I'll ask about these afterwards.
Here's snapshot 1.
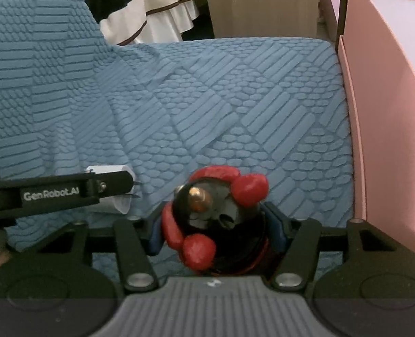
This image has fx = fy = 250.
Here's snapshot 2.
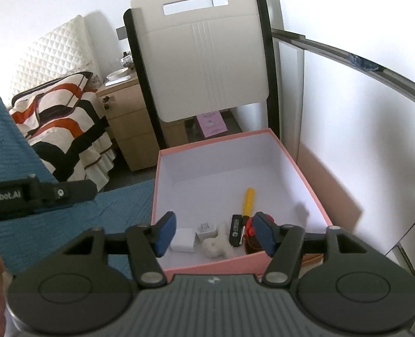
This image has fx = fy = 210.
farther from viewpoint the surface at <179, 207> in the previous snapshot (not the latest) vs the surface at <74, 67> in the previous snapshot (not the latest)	surface at <74, 67> in the previous snapshot (not the latest)
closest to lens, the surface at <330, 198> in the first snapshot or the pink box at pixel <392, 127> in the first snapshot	pink box at pixel <392, 127> in the first snapshot
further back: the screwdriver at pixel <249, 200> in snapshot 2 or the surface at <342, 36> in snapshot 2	screwdriver at pixel <249, 200> in snapshot 2
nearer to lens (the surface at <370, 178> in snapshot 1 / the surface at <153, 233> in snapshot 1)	surface at <153, 233> in snapshot 1
